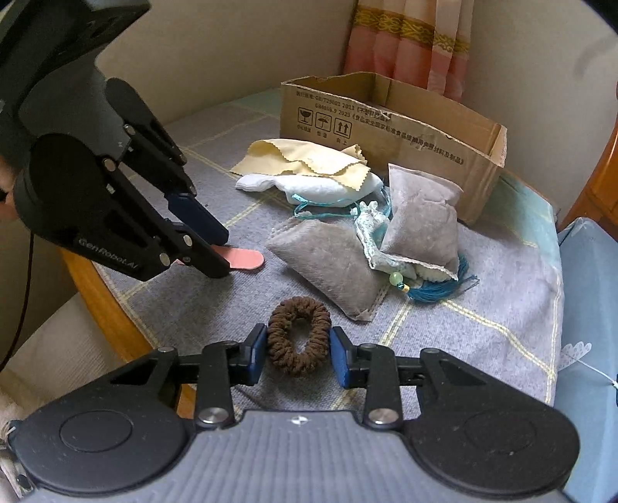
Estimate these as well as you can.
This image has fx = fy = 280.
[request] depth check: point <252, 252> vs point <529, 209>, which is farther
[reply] Point <529, 209> lies farther out.
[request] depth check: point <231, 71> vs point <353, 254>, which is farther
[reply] Point <231, 71> lies farther out.
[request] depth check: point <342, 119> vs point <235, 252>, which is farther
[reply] Point <342, 119> lies farther out.
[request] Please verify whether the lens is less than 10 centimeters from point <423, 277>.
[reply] No.
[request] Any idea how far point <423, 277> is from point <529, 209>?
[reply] My estimate is 27.7 centimeters.
